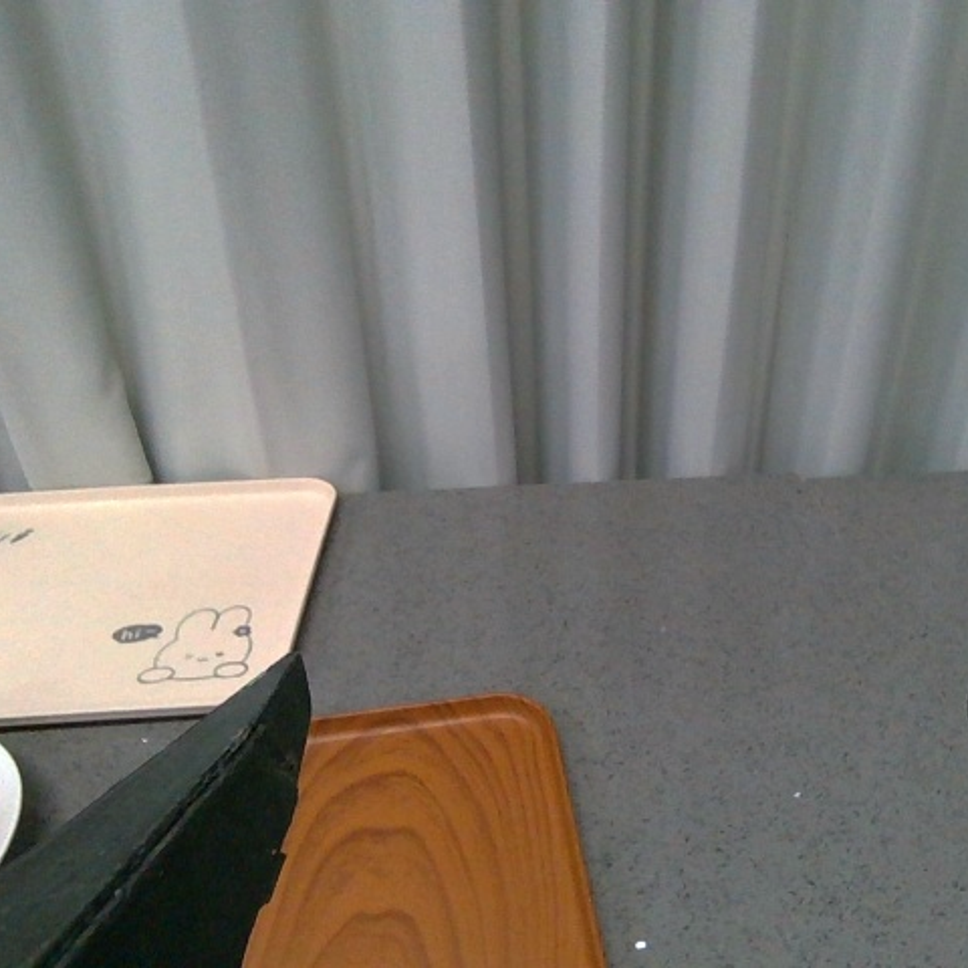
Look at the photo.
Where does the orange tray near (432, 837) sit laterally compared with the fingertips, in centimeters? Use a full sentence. Relative to the jaws, the side-to-side position of the orange tray near (432, 837) is 7.1 centimeters left.
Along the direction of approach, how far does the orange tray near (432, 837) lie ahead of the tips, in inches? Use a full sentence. Looking down the gripper's axis, the fingertips are behind the orange tray near (432, 837) by 7.3 inches.
